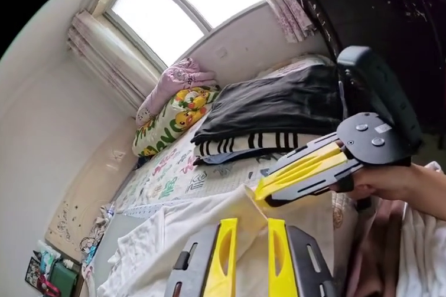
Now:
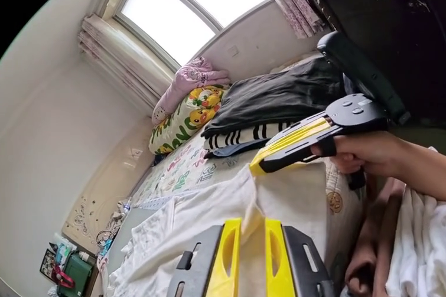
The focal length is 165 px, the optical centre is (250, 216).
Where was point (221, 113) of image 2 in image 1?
[212, 119]
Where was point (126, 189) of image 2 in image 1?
[109, 193]
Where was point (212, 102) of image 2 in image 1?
[198, 104]
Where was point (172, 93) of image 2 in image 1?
[157, 94]
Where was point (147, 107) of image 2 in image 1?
[131, 107]
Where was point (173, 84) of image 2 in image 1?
[159, 84]
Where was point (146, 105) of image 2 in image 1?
[130, 106]
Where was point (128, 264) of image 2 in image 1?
[116, 276]
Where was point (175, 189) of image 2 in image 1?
[163, 197]
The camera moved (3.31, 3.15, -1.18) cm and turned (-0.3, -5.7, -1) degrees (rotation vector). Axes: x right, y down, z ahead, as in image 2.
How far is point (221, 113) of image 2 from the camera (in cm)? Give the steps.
Same point in image 1: (212, 119)
Lens distortion: too large to triangulate
Estimated depth ≈ 54.7 cm
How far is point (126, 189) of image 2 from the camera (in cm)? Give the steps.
Same point in image 1: (109, 193)
Lens distortion: too large to triangulate
Estimated depth ≈ 230.1 cm
